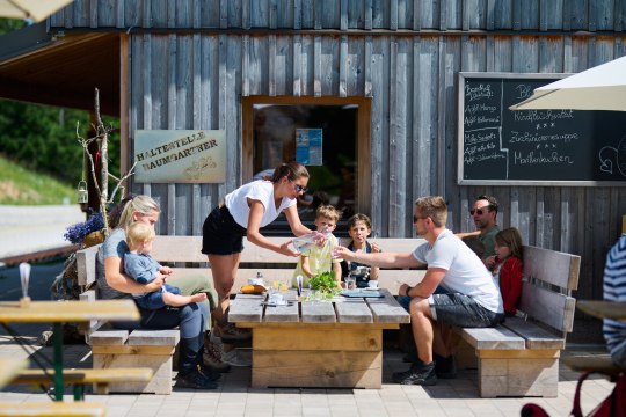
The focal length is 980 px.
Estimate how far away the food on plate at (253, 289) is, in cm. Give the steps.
Opposite edges: (240, 289), (266, 289)
Physical size ≈ 20.5 cm
Size in the image = 266 - 240 = 26 px
Depth = focal length · physical size / size in the image = 980 · 20.5 / 26 = 772.7 cm
